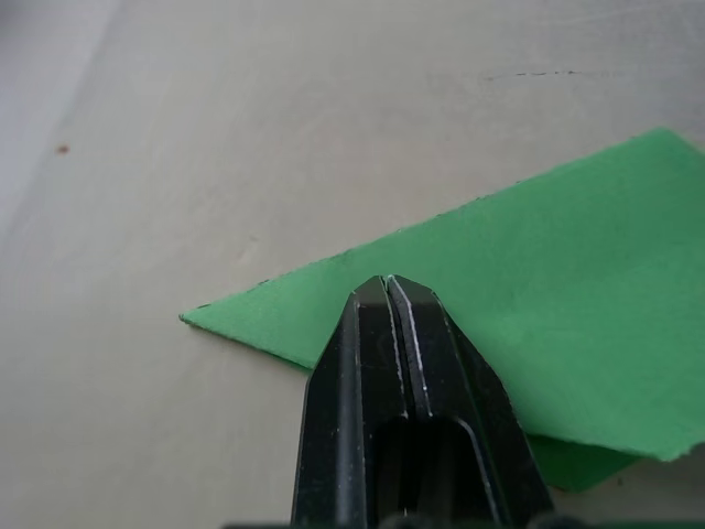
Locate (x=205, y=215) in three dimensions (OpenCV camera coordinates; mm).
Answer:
(-41, -13, 120)

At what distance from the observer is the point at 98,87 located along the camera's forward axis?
14.7 cm

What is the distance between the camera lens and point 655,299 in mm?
92

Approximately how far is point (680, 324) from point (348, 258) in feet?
0.24

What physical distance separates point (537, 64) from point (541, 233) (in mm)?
65

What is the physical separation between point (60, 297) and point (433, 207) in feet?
0.33

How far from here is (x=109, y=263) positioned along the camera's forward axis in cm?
11.4

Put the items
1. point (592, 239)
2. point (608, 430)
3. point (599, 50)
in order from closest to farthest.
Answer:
point (608, 430)
point (592, 239)
point (599, 50)

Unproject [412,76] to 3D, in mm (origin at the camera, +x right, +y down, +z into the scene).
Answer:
(19, -60, 139)

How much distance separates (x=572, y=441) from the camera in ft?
0.27

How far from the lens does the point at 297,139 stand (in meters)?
0.13

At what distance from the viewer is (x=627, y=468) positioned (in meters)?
0.08

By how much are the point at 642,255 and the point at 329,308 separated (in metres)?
0.07

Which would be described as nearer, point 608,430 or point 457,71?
point 608,430

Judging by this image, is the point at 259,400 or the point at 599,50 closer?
the point at 259,400

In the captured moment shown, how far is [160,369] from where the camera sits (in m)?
0.10

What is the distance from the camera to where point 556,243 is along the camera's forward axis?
0.338 feet

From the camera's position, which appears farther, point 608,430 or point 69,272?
point 69,272

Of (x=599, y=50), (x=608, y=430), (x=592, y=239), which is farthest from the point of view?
(x=599, y=50)

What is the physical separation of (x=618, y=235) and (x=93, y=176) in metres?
0.14

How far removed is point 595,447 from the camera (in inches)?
3.23

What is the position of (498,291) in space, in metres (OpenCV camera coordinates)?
(0.034, 0.006, 0.101)

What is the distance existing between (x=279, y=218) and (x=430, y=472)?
77 mm
